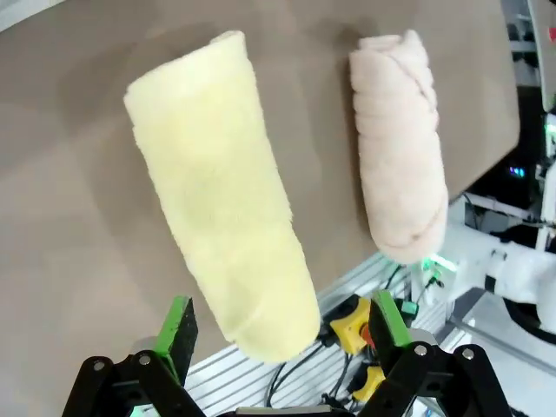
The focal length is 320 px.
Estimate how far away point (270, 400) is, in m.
0.512
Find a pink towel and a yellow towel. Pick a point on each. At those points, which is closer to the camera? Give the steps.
Pink towel: at (400, 147), depth ≈ 25.0 cm
Yellow towel: at (216, 199), depth ≈ 17.1 cm
Depths: 17.1 < 25.0
Answer: yellow towel
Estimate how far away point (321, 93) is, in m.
0.265
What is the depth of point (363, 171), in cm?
28.8
